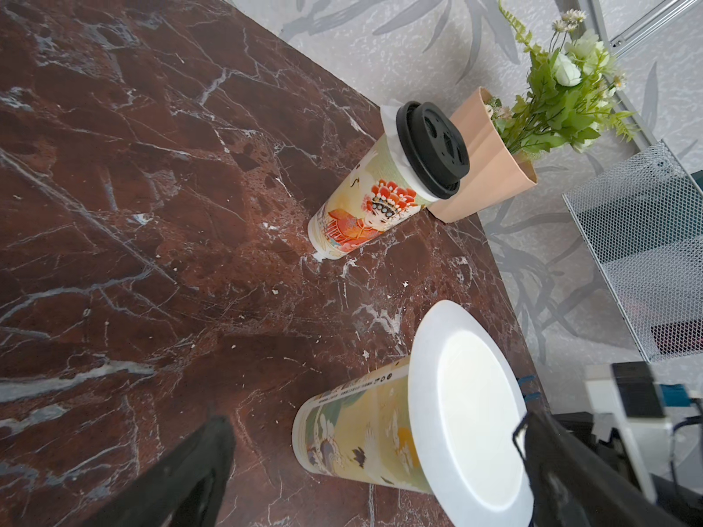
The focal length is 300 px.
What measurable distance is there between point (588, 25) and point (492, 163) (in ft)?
1.285

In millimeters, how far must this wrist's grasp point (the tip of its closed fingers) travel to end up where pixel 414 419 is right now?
47

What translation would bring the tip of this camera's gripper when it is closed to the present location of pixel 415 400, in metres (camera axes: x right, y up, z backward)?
(0.022, -0.010, -0.043)

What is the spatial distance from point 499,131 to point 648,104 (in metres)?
0.395

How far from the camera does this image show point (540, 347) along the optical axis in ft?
2.327

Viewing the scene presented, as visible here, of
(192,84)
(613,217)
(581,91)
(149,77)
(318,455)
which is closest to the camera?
(318,455)

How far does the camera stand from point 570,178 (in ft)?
2.293

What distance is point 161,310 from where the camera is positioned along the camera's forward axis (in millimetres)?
243

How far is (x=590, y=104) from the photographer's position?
410 millimetres

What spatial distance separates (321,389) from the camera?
0.985ft

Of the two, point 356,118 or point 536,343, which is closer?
point 356,118

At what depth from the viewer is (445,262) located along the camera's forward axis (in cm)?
57.0

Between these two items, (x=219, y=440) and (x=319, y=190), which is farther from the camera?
(x=319, y=190)

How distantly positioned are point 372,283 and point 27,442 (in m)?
0.318

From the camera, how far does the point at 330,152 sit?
46.5cm

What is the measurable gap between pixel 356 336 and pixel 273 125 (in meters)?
0.282

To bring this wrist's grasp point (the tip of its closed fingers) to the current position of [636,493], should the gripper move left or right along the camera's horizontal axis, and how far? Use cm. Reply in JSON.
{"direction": "right", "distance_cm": 5.1}

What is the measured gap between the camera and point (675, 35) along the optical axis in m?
0.571

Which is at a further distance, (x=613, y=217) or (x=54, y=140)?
(x=613, y=217)

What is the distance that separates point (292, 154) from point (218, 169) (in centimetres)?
11.1

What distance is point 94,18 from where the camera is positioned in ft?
0.994

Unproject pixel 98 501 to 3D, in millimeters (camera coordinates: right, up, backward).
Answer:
(-146, -130, -185)

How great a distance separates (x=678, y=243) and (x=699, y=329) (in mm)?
145

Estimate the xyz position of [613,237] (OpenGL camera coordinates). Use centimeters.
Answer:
(52.1, 4.8, -54.6)

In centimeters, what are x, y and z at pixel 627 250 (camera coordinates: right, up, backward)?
(53.7, 2.5, -53.0)

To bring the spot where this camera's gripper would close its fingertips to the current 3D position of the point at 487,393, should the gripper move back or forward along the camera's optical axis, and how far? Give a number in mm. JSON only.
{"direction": "forward", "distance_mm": 74}

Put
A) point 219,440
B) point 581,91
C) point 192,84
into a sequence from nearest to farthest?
point 219,440
point 192,84
point 581,91
